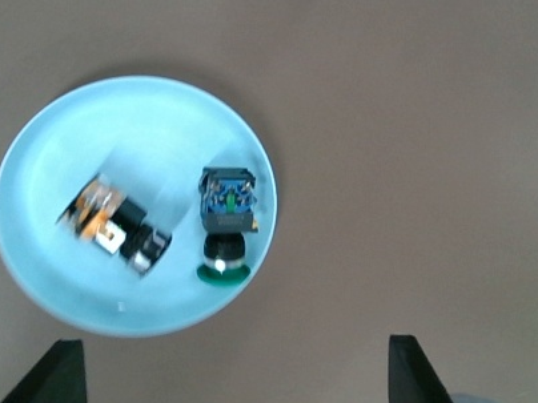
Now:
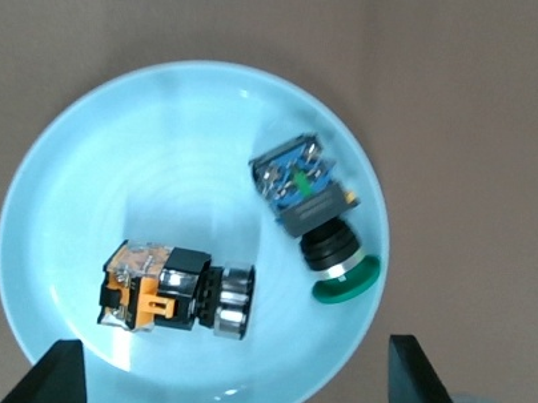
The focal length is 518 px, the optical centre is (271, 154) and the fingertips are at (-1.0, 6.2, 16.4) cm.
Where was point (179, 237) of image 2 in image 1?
[133, 189]
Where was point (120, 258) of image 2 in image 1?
[92, 188]
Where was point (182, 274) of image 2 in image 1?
[126, 219]
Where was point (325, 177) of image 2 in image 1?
[246, 206]
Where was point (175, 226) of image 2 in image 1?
[134, 182]
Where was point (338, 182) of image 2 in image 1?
[252, 213]
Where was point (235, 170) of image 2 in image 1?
[192, 167]
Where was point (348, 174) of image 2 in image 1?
[260, 209]
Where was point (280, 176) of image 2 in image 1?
[219, 190]
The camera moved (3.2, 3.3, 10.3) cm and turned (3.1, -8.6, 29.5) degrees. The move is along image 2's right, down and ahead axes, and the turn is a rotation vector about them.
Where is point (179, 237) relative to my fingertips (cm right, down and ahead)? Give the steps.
Same point in image 1: (133, 189)
Lens distortion: small
Corrected for the turn = (133, 189) rotated by (-3.1, 8.6, -29.5) degrees = (251, 258)
Shift in x = 251 - 179 = 72 px
Pixels from centre = 251 - 271 = -20 px
Depth = (focal length × move right - pixels from centre × move ahead) / shift = (518 × 3.2 - (-20) × 10.3) / 72 = (1657.6 - (-206)) / 72 = 1863.6 / 72 = 25.9 cm
Right of the camera = (x - centre x) × depth / focal length = (179 - 271) × 25.9 / 518 = -4.6 cm
Down from the camera = (y - centre y) × depth / focal length = (237 - 154) × 25.9 / 518 = 4.1 cm
From the fingertips = (right, down, depth) - fingertips = (-4.6, 4.1, 25.9) - (-1.0, 6.2, 16.4) = (-3.6, -2.1, 9.5) cm
Between the fingers? no
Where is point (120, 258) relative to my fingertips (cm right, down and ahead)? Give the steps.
Same point in image 1: (92, 188)
Lens distortion: small
Corrected for the turn = (92, 188) rotated by (-3.1, 8.6, -29.5) degrees = (216, 276)
Shift in x = 216 - 120 = 96 px
Pixels from centre = 216 - 271 = -55 px
Depth = (focal length × move right - pixels from centre × move ahead) / shift = (518 × 3.2 - (-55) × 10.3) / 96 = (1657.6 - (-566.5)) / 96 = 2224.1 / 96 = 23.2 cm
Right of the camera = (x - centre x) × depth / focal length = (120 - 271) × 23.2 / 518 = -6.8 cm
Down from the camera = (y - centre y) × depth / focal length = (258 - 154) × 23.2 / 518 = 4.7 cm
From the fingertips = (right, down, depth) - fingertips = (-6.8, 4.7, 23.2) - (-1.0, 6.2, 16.4) = (-5.8, -1.5, 6.8) cm
Between the fingers? no
